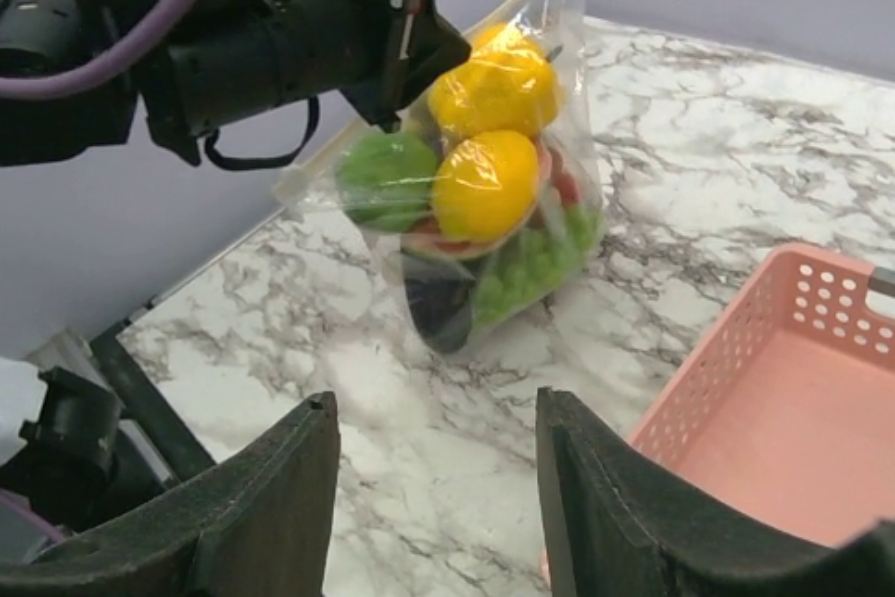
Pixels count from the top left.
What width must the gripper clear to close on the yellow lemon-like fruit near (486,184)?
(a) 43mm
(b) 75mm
b
